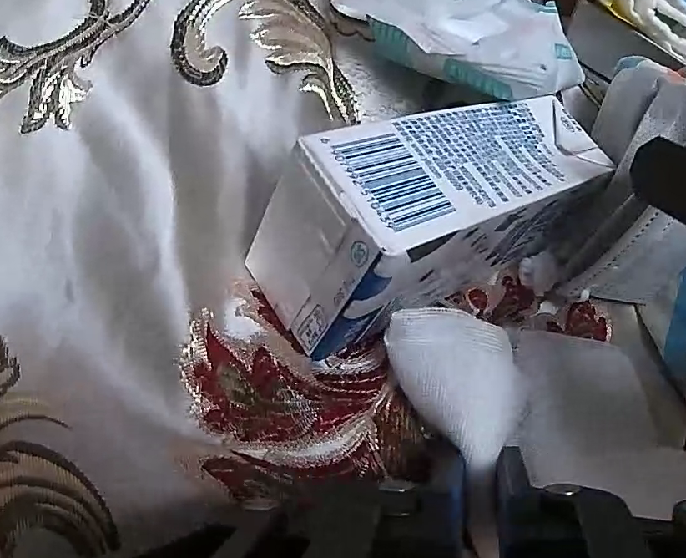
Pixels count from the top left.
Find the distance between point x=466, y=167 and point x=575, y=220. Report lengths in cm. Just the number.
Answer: 6.2
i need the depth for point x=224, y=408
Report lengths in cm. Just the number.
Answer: 15.2
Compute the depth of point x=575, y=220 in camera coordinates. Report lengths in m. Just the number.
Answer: 0.203
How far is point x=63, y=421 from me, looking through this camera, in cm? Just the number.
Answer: 13.6
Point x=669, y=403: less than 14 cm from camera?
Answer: no
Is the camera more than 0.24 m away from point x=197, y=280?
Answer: no
